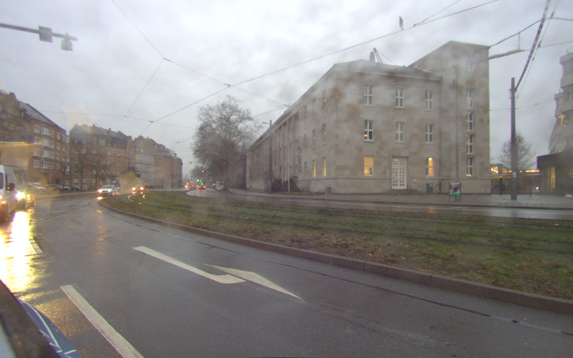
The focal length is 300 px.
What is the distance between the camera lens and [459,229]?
28.4ft

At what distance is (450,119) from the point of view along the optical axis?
30754 millimetres

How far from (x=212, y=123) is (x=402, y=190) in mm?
34491

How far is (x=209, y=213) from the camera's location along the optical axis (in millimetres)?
14692

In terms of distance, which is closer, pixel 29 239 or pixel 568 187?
pixel 29 239

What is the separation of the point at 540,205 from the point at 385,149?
15.9m

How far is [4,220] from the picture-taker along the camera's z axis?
12.2 meters

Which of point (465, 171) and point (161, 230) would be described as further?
point (465, 171)

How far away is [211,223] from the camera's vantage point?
1041cm

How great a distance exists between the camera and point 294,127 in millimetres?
44146

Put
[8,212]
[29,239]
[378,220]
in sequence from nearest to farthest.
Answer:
[29,239]
[378,220]
[8,212]

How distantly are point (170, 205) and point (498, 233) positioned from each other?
1818cm

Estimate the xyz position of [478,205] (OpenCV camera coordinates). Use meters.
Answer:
(11.01, 1.50, 16.65)

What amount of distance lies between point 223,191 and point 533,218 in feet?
157

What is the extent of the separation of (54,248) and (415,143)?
31.4m

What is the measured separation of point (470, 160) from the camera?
103 ft

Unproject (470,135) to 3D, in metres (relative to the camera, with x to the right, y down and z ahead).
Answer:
(20.01, -4.38, 31.59)

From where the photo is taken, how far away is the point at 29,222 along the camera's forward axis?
42.0ft

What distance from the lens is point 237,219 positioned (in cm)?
1180

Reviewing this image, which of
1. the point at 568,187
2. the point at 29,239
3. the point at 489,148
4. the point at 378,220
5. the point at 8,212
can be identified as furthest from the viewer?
the point at 568,187

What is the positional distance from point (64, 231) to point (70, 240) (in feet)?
7.31

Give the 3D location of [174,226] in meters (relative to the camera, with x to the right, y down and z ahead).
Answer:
(-3.47, 1.53, 9.64)
